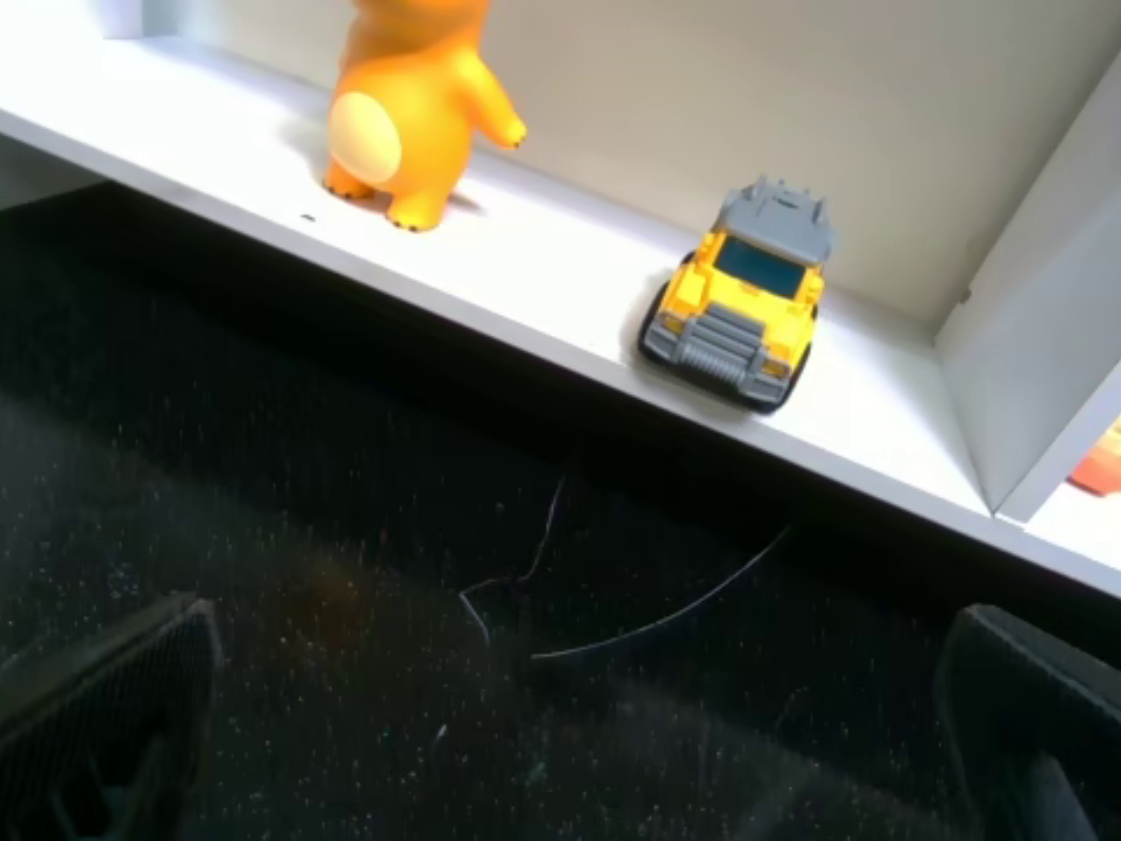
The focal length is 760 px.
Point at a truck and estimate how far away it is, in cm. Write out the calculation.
Pixel: (743, 295)
Edges: (688, 256), (817, 317)
Span in pixels = sqrt((817 - 688)**2 + (317 - 256)**2) = 143 px
True span ~ 5.4 cm
Depth = focal length * true span / span in pixels = 760 * 5.4 / 143 = 28.7 cm
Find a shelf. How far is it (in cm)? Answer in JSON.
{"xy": [503, 316], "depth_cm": 31.1}
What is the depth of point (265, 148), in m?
0.383
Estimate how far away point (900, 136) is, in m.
0.407
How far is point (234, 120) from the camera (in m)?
0.401
